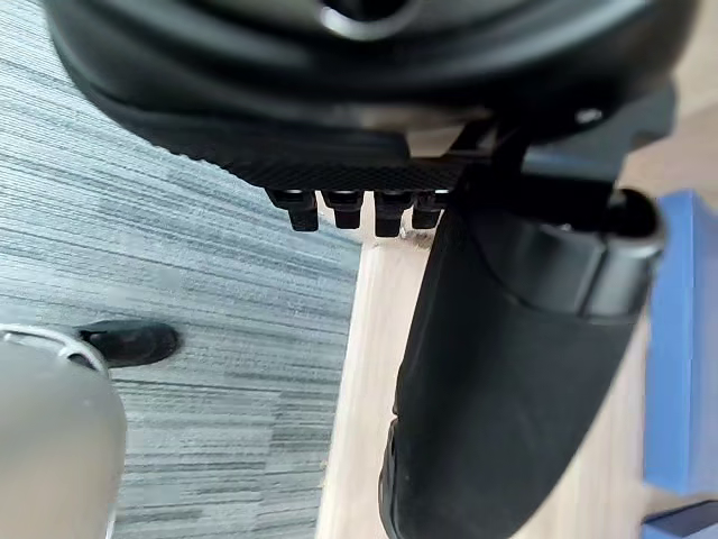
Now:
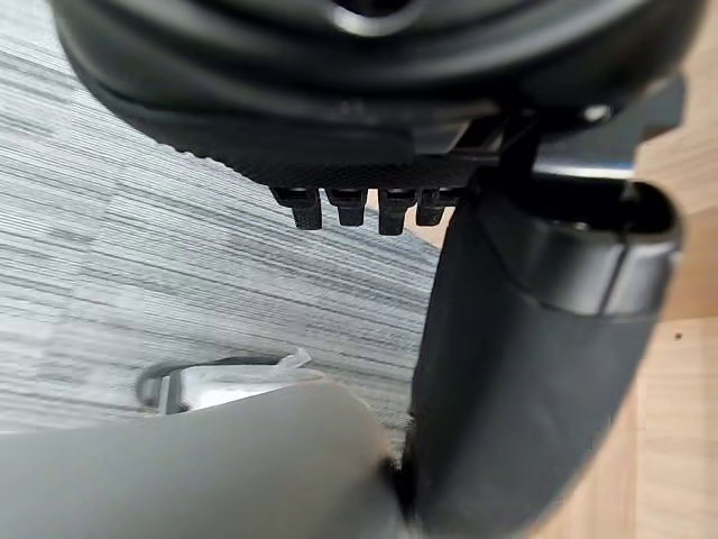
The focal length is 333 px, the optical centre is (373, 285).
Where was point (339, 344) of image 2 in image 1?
[225, 306]
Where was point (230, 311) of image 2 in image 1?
[105, 276]
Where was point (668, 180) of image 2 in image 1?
hidden
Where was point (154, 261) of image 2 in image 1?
[17, 226]
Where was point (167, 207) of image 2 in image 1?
[28, 170]
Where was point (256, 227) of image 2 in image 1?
[129, 191]
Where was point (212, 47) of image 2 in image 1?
on the gripper
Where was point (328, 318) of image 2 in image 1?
[212, 282]
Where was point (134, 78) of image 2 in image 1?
on the gripper
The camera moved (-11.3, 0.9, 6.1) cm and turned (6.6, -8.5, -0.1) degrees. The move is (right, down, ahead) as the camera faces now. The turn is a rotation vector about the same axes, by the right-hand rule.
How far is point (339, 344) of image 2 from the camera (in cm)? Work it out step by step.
Same point in image 1: (225, 306)
Lens distortion: small
Without the rotation = (225, 306) rotated by (-6.6, 8.5, 0.1) degrees = (279, 343)
Parallax in x = 279 − 339 = -60 px
Pixels from centre = 279 − 373 = -94 px
Depth = (focal length × move right − pixels from centre × move ahead) / parallax = (333 × (-11.3) − (-94) × 6.1) / (-60) = (-3762.9 − (-573.4)) / (-60) = -3189.5 / (-60) = 53.2 cm
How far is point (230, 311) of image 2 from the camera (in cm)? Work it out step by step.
Same point in image 1: (105, 276)
Lens distortion: small
Without the rotation = (105, 276) rotated by (-6.6, 8.5, 0.1) degrees = (177, 313)
Parallax in x = 177 − 230 = -53 px
Pixels from centre = 177 − 373 = -196 px
Depth = (focal length × move right − pixels from centre × move ahead) / parallax = (333 × (-11.3) − (-196) × 6.1) / (-53) = (-3762.9 − (-1195.6)) / (-53) = -2567.3 / (-53) = 48.4 cm
